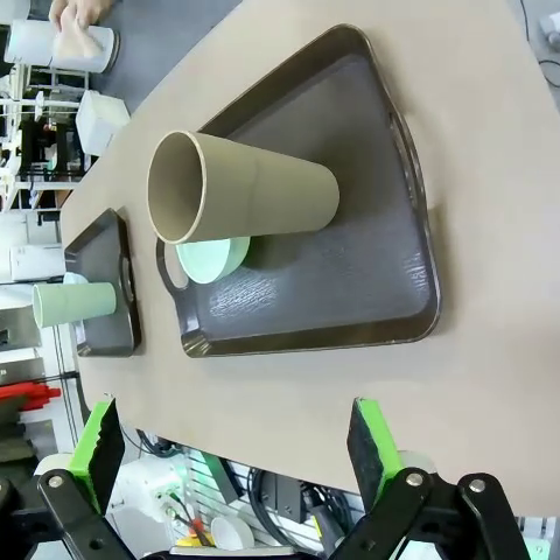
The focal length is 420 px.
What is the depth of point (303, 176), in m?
0.34
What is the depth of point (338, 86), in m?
0.36
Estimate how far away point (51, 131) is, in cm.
296.0
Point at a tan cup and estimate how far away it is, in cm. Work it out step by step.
Position in the image: (242, 193)
Opposite edges: (243, 144), (243, 237)
Span in the image = 237 - 144 = 93 px
True span ≈ 7.1 cm
Depth = focal length × true span / span in the image = 420 × 7.1 / 93 = 32.1 cm
